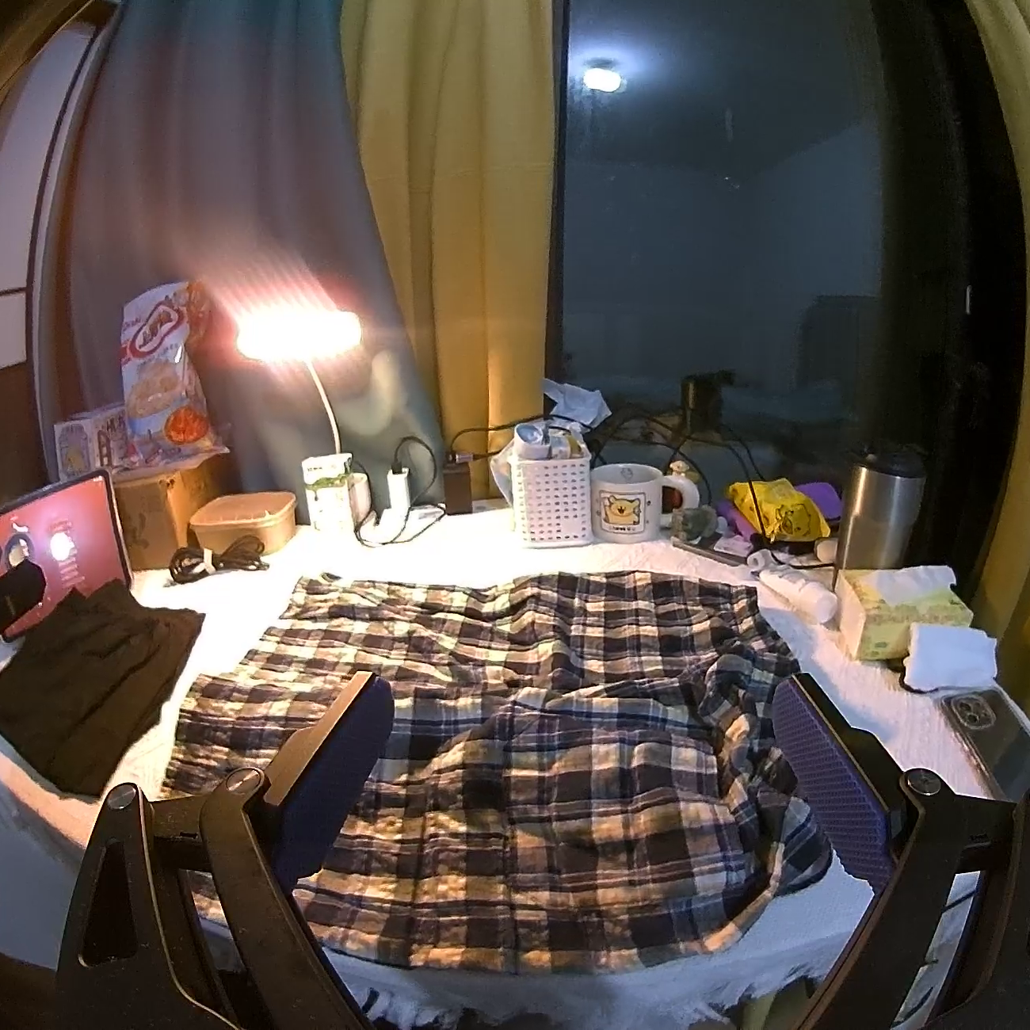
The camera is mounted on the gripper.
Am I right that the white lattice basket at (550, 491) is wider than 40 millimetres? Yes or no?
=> yes
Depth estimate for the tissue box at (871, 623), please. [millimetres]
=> 359
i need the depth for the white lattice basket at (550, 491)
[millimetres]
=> 585
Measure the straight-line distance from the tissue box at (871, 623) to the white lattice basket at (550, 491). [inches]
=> 15.2
